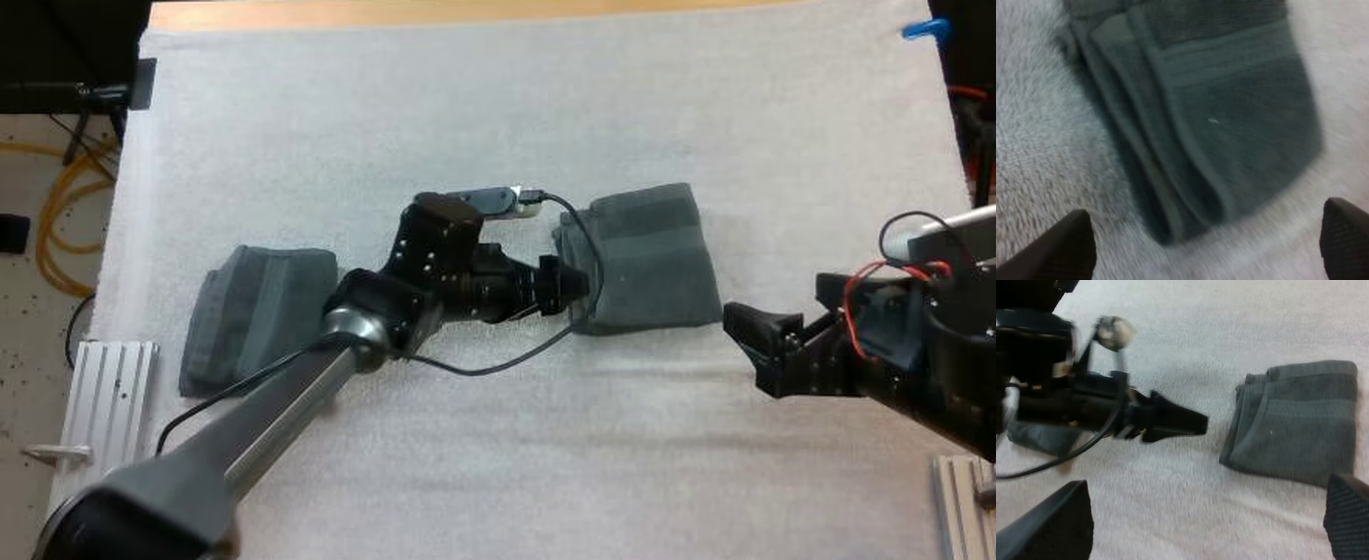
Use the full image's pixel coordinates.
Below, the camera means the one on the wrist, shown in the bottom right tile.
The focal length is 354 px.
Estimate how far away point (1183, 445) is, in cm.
52.0
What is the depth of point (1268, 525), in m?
0.428
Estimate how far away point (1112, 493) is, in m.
0.528
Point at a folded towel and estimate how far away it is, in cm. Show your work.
Pixel: (1299, 426)
Edge pixels: (1232, 417), (1355, 425)
Apparent size = √((1355 - 1232)² + (425 - 417)²) = 123 px
Physical size ≈ 15.9 cm
Depth = focal length · physical size / apparent size = 354 · 15.9 / 123 = 45.8 cm
